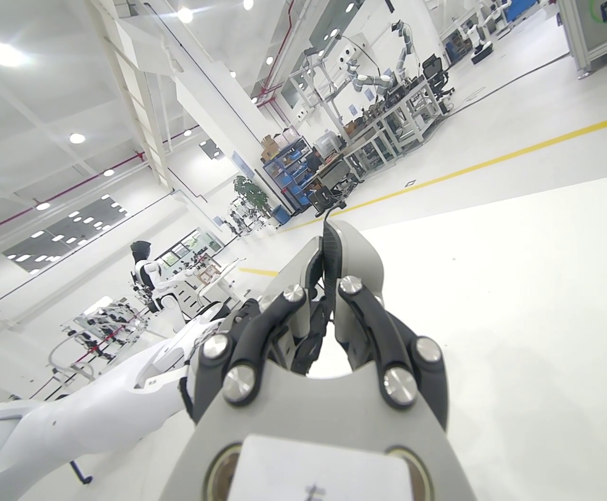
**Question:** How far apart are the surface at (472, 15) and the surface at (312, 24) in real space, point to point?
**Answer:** 3.80 meters.

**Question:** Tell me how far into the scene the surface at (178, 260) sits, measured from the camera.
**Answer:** 5.92 meters.

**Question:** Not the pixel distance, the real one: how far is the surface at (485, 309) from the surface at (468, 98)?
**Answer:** 5.02 meters.

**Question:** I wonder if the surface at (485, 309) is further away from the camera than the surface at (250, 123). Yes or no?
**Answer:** No.

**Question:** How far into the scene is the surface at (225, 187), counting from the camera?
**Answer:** 6.71 meters.

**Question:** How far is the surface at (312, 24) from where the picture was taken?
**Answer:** 5.56 meters.

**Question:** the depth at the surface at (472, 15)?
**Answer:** 4.82 meters.

